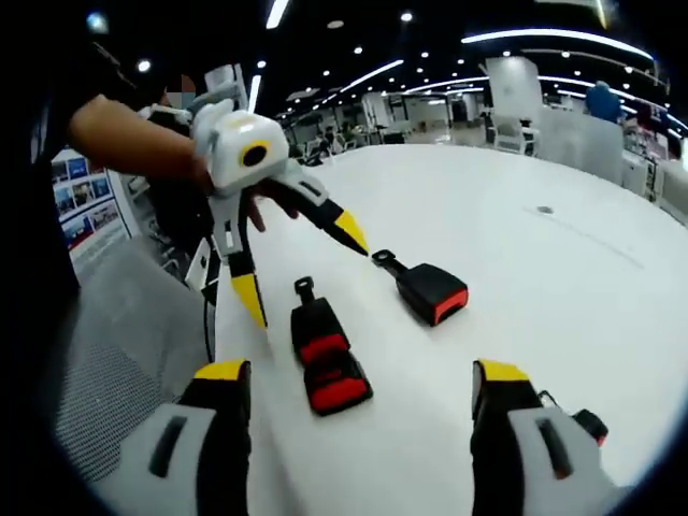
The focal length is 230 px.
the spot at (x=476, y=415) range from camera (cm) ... 10
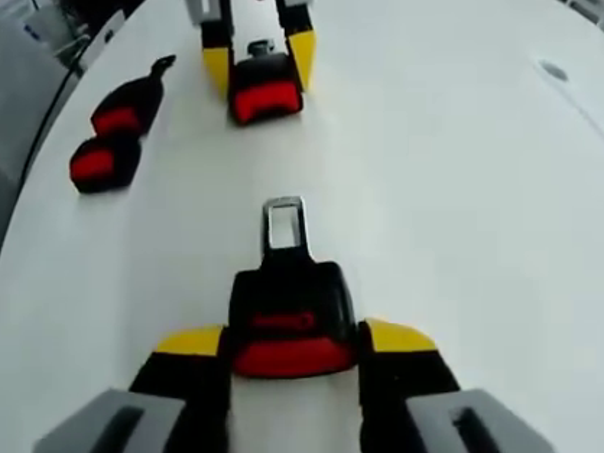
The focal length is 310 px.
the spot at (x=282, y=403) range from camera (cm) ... 12
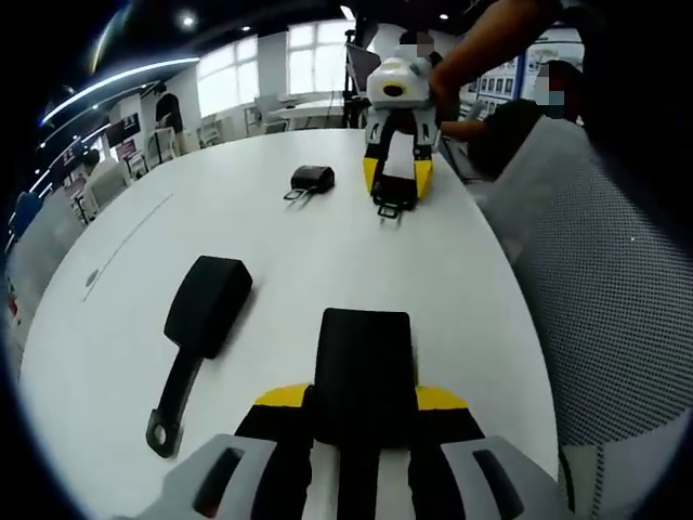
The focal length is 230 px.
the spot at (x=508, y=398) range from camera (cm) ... 11
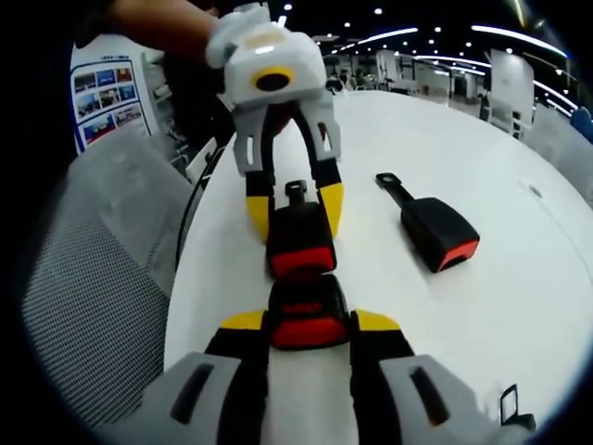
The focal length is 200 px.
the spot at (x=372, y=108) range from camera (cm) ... 63
